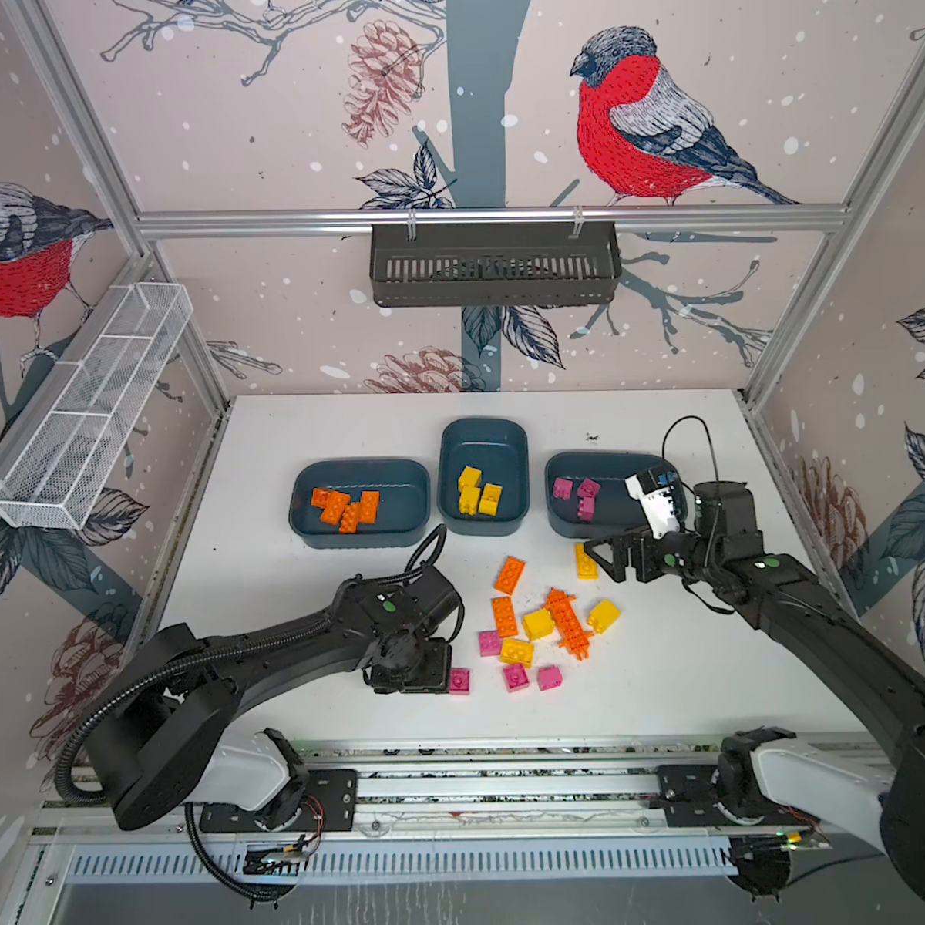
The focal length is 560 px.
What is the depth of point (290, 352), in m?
1.20
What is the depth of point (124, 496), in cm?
95.9
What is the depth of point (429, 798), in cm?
75.9
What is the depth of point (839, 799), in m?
0.52
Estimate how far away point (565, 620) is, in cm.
89.7
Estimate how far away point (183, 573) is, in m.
0.99
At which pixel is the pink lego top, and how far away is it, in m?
(589, 489), 1.065 m
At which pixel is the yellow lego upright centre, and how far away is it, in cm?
(492, 494), 105.4 cm
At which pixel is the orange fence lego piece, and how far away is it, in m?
(574, 637), 0.881 m
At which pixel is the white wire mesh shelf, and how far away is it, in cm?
(91, 398), 81.2 cm
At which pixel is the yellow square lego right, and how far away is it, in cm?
(602, 616), 89.7 cm
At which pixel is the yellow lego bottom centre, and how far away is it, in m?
(513, 652), 0.872 m
